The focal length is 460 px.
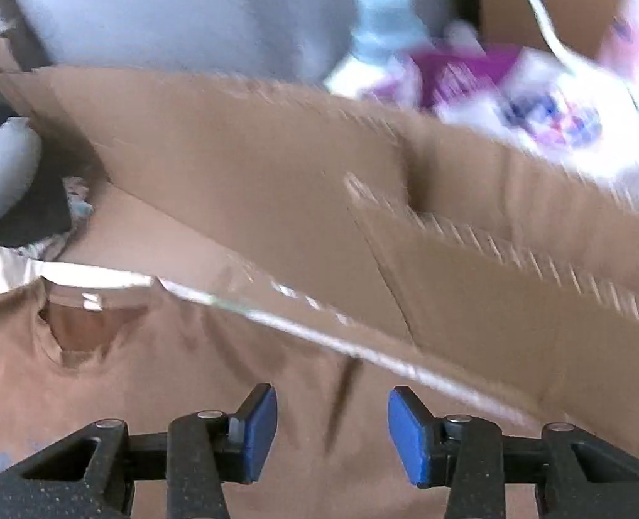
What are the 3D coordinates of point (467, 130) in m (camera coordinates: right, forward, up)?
(0.076, 0.229, 0.067)

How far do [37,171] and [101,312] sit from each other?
30.4cm

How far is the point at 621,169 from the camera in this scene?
20.6 centimetres

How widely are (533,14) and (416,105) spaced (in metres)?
0.277

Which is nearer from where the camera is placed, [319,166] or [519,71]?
[519,71]

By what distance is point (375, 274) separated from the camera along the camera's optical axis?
345 mm

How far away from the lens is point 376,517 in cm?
29.7

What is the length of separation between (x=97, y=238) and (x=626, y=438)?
2.111 ft

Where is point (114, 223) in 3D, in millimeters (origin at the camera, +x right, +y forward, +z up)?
(-283, 606, 52)

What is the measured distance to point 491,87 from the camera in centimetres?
24.9

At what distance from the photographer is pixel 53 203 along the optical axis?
23.69 inches

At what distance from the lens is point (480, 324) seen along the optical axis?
279 millimetres

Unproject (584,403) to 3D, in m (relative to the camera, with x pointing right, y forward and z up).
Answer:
(0.184, 0.278, -0.099)

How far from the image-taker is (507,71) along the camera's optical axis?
23.9 centimetres

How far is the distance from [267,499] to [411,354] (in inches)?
6.41

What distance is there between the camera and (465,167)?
24.0 cm

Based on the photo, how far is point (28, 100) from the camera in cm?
56.9

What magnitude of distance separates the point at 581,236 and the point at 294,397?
256 millimetres

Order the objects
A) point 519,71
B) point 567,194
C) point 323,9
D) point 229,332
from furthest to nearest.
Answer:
point 229,332
point 323,9
point 519,71
point 567,194

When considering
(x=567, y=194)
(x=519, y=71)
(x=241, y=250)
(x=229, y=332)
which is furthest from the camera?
(x=241, y=250)

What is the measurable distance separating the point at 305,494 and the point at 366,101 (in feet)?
0.905

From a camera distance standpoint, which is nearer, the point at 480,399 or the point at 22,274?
the point at 480,399

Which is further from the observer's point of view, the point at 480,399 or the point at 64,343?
the point at 64,343
